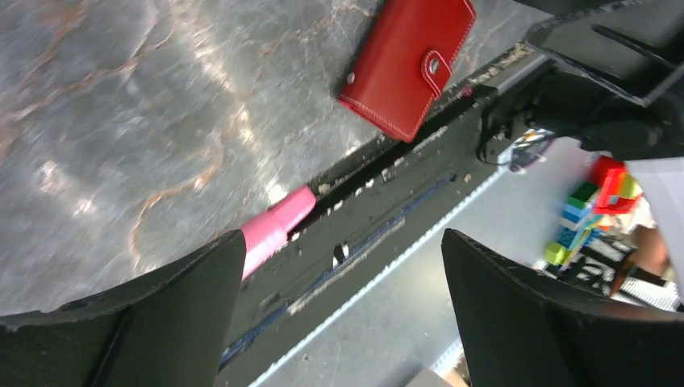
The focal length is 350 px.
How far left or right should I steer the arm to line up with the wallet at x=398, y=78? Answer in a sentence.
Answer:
The off-center distance of the wallet at x=398, y=78 from the gripper centerline is 3.6 centimeters right.
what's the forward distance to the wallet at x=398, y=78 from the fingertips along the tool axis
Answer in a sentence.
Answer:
The wallet at x=398, y=78 lies ahead of the gripper tips, along the gripper axis, by 12.5 centimeters.
